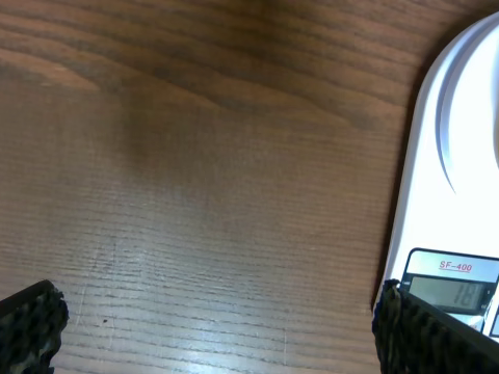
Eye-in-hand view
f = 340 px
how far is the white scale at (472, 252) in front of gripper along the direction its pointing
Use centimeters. The remaining forward travel before the fingers are even with the white scale at (472, 252) is 10.2 cm.
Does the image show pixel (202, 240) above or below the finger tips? Pixel (202, 240) appears above the finger tips in the image.
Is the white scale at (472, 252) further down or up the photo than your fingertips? The white scale at (472, 252) is further up in the photo.
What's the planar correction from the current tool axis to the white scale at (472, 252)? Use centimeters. The in-plane displacement from the gripper axis to the white scale at (472, 252) amounts to 15.8 cm right and 5.9 cm down.
